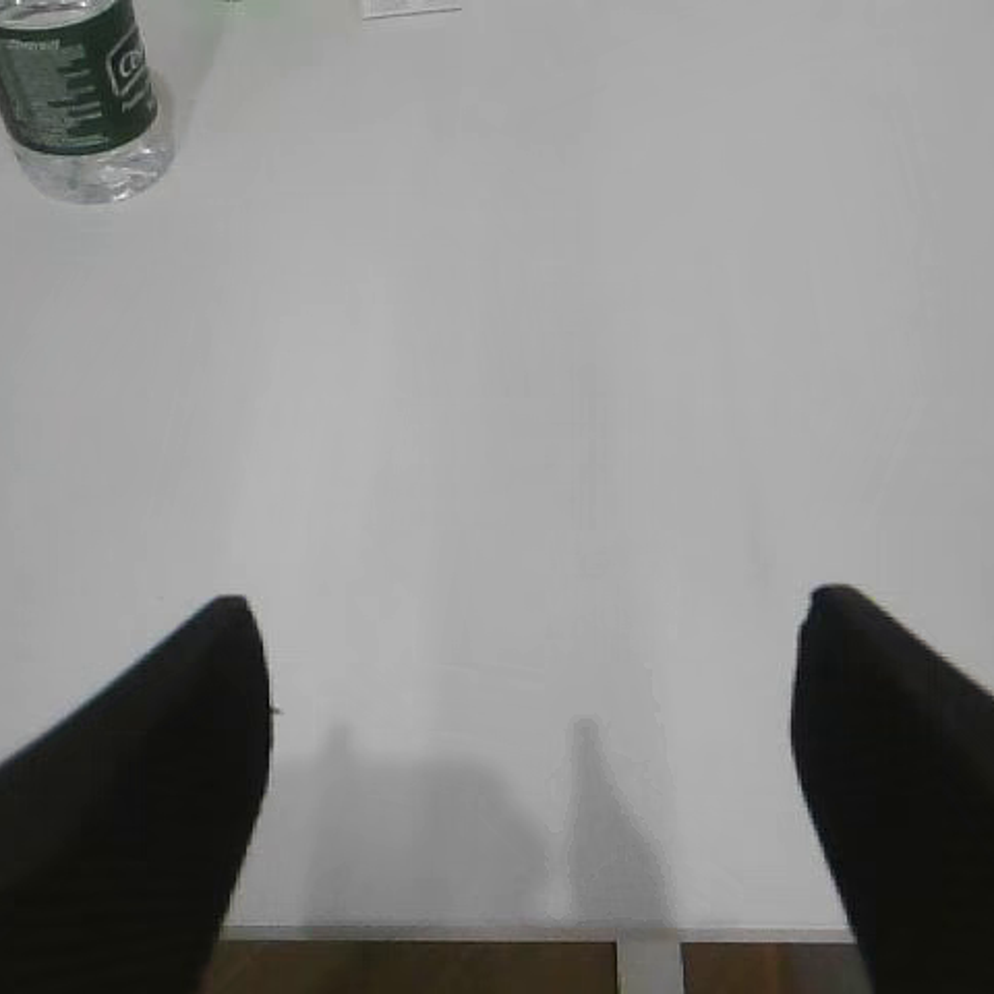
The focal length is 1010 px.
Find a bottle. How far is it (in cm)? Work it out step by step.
Pixel: (63, 61)
Endpoints: (0, 111), (147, 68)
Size in pixels = √((147 - 0)² + (111 - 68)²) = 153 px
True size ≈ 5.4 cm
Depth = focal length · true size / size in pixels = 1010 · 5.4 / 153 = 35.6 cm
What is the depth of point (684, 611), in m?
0.306
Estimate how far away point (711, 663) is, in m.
0.296
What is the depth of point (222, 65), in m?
0.462
